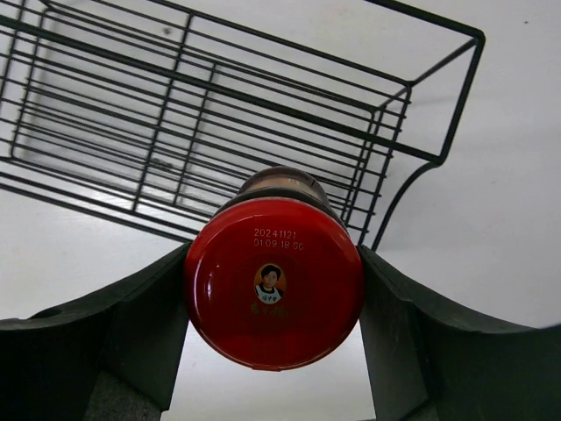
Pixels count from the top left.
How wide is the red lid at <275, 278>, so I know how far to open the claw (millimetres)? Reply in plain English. The width of the red lid at <275, 278> is 62 mm.
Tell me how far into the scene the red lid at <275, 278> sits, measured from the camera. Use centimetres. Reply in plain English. The distance between the lens and the red lid at <275, 278> is 12.0 cm.
